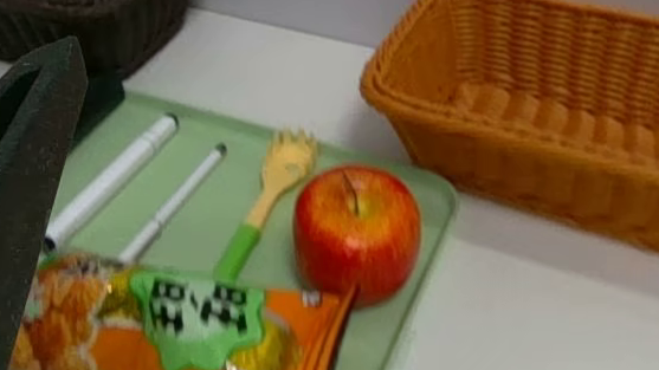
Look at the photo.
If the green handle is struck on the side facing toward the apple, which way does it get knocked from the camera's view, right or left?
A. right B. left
B. left
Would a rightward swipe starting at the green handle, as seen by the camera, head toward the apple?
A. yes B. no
A. yes
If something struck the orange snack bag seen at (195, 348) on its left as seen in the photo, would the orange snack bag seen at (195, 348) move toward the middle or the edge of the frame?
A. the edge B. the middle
B. the middle
